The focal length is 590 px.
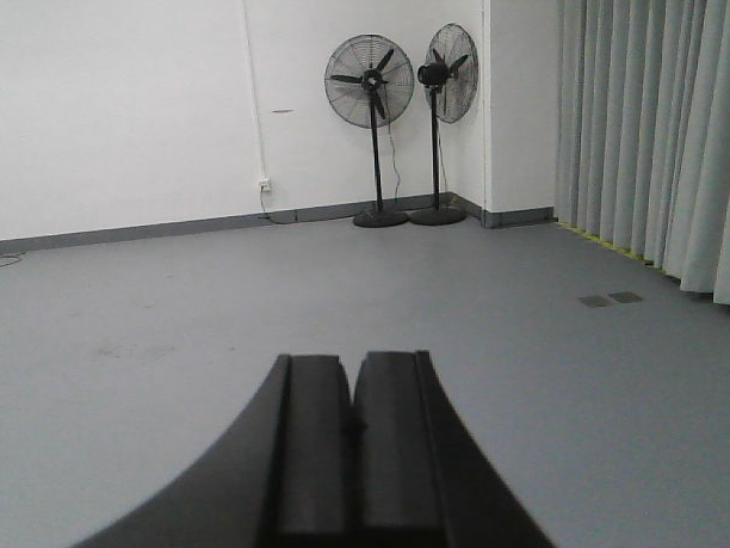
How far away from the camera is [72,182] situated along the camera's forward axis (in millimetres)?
3711

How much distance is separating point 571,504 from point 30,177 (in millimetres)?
3609

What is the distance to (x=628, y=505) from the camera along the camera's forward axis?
137.0 cm

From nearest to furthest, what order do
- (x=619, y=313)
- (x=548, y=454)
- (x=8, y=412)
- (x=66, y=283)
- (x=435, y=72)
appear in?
(x=548, y=454)
(x=8, y=412)
(x=619, y=313)
(x=66, y=283)
(x=435, y=72)

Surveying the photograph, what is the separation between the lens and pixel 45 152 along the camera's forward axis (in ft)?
11.876

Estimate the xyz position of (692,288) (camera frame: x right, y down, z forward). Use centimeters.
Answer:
(130.3, 5.5, 240.2)

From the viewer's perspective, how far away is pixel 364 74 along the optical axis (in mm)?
3689

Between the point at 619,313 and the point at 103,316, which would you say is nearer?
the point at 619,313

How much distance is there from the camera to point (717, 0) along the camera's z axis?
2.084 m

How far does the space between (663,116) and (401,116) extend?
177.3 centimetres

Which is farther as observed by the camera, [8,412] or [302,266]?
[302,266]

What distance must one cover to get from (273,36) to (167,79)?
0.715 m

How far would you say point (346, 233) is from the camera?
3.700m

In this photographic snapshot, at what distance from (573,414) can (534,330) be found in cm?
56.1

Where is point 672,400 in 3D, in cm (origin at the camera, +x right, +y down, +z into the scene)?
(87.9, 36.1, 174.3)

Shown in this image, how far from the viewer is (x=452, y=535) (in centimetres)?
7.5

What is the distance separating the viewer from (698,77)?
2224 mm

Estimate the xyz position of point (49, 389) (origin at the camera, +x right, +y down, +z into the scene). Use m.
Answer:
(-1.087, 0.398, 2.044)

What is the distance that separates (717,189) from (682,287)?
41.6 centimetres

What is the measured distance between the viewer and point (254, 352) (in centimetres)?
220.4

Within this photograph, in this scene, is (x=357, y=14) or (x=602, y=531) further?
(x=357, y=14)

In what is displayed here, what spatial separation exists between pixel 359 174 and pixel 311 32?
0.966m

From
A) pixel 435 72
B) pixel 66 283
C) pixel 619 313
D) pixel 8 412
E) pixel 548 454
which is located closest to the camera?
pixel 548 454
